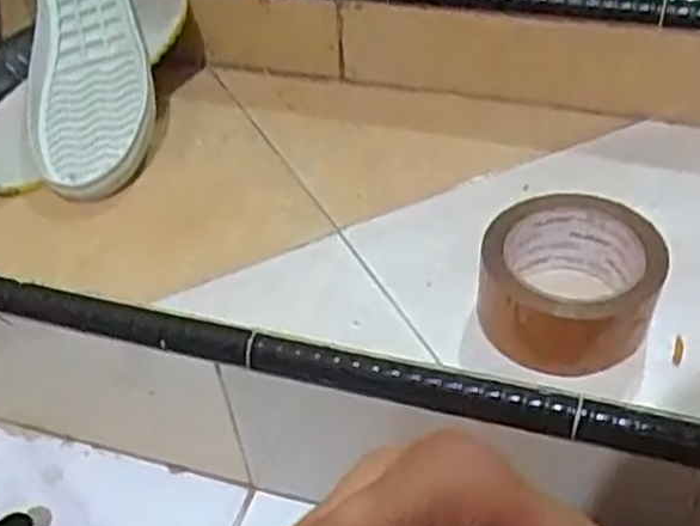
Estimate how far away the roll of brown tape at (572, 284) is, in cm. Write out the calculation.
Edge pixels: (477, 279), (666, 279)
True size ≈ 11.2 cm
Size in the image = 666 - 477 = 189 px
Focal length ≈ 840 px
Distance from the camera = focal length × true size / size in the image = 840 × 11.2 / 189 = 49.8 cm
